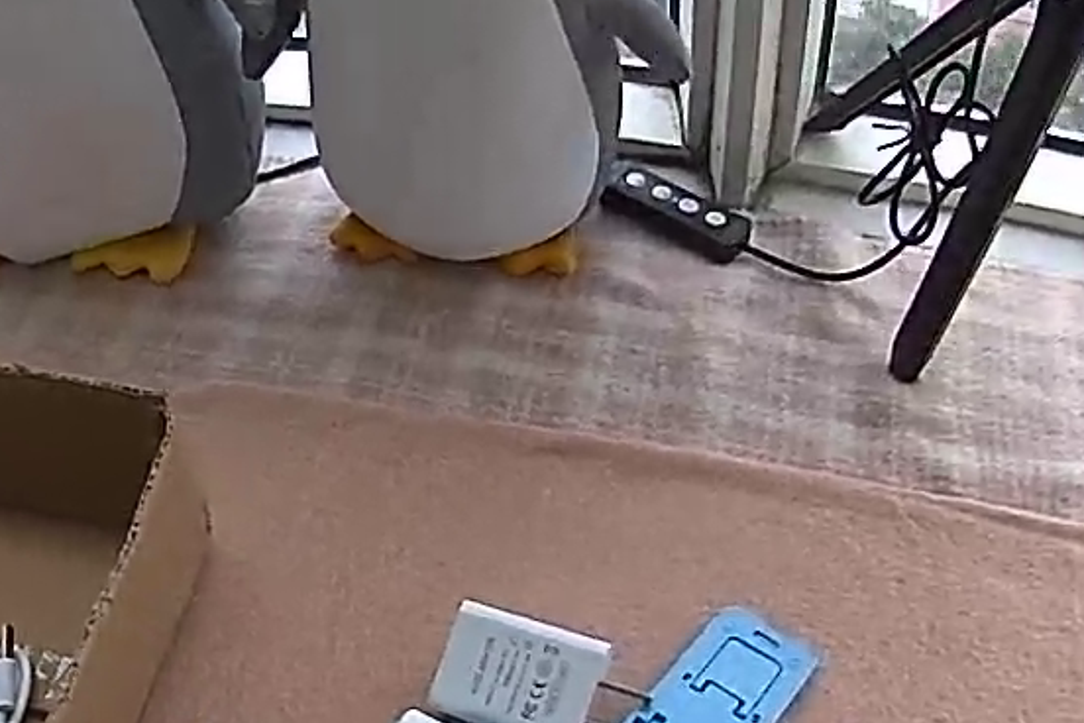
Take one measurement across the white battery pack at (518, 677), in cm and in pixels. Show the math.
True size ≈ 4.7 cm
Endpoints: (442, 653), (593, 701)
Size in the image = sqrt((593 - 442)^2 + (701 - 653)^2) = 158 px
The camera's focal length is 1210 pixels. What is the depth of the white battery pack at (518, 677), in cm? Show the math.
Distance from the camera = focal length * true size / size in the image = 1210 * 4.7 / 158 = 36.0 cm
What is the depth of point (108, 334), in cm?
50.9
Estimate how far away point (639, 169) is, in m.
0.500
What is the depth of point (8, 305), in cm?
53.3
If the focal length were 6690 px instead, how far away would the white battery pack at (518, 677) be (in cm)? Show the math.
Distance from the camera = focal length * true size / size in the image = 6690 * 4.7 / 158 = 199.0 cm
